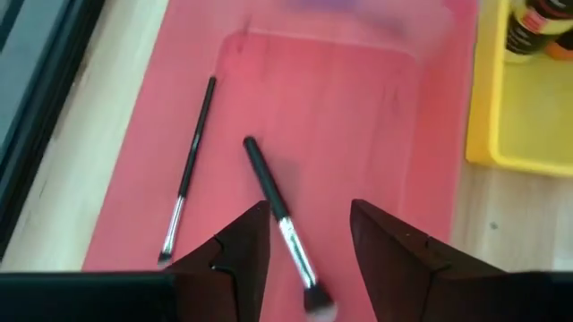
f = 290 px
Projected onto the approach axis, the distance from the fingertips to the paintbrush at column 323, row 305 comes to 4.7 cm.
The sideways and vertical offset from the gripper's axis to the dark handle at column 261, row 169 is 3.0 cm left and 2.2 cm down.
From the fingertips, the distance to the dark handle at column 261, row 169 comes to 11.1 cm.
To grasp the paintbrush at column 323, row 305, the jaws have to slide right.
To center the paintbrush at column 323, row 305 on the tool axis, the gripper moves 1.3 cm right and 9.4 cm down.
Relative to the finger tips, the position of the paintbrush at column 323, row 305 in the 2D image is lower.
